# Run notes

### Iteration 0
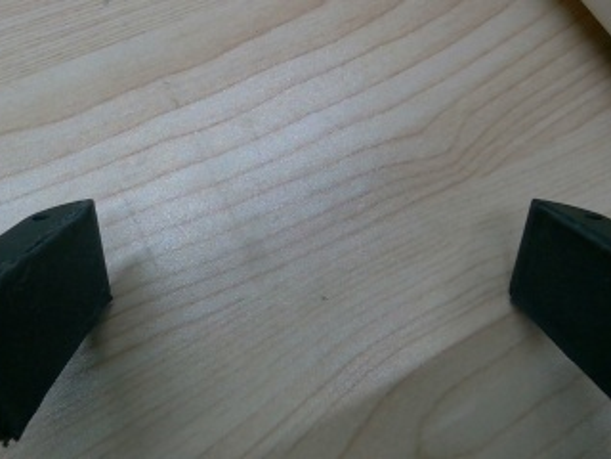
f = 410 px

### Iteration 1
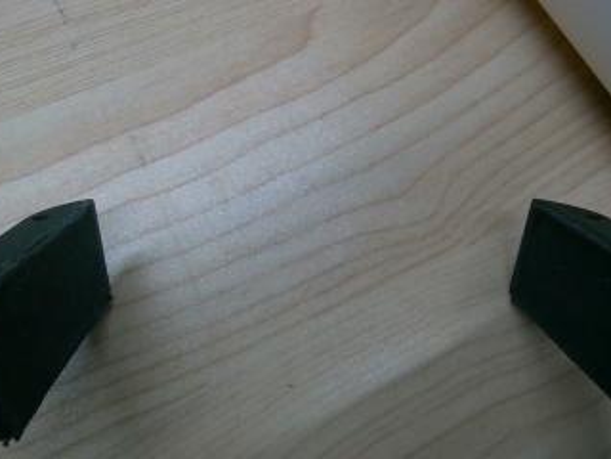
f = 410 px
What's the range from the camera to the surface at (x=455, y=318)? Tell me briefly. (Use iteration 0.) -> 9.6 cm.
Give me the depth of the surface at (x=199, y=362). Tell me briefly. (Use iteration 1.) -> 8.8 cm.
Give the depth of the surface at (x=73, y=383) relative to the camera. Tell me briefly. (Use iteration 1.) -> It's 8.5 cm away.
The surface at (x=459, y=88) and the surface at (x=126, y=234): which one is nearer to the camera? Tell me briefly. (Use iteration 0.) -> Should be the surface at (x=126, y=234).
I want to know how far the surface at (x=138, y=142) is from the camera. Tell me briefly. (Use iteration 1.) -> Maybe 10.8 cm.
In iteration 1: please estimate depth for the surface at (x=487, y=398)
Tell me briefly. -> Its depth is about 9.0 cm.
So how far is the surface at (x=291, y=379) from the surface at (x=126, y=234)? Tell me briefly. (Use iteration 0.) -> 5.2 cm
